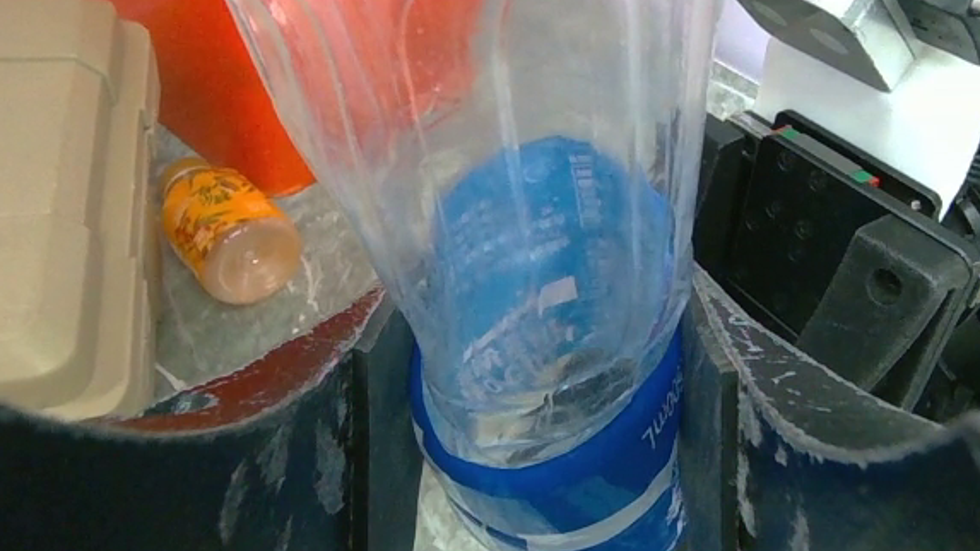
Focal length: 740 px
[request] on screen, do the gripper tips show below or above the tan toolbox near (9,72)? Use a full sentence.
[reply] The gripper tips appear below the tan toolbox near (9,72) in the photo.
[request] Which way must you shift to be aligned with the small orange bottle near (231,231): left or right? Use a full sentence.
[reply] In the photo, the small orange bottle near (231,231) is found to the left of the gripper.
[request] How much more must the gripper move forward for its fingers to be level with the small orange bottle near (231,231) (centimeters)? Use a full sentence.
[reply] Depth-wise, along the approach, the small orange bottle near (231,231) lies in front of the fingers by 17.4 cm.
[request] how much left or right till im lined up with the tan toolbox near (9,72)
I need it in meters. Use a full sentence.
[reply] To be in line with the tan toolbox near (9,72), the fingertips should slide 0.232 m to the left.
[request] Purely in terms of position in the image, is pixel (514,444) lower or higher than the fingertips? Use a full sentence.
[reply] Pixel (514,444) is lower in the image.
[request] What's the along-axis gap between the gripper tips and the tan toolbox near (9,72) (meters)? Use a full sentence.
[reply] Along the gripper's pointing direction, the tan toolbox near (9,72) lies ahead of the fingertips by 0.140 m.
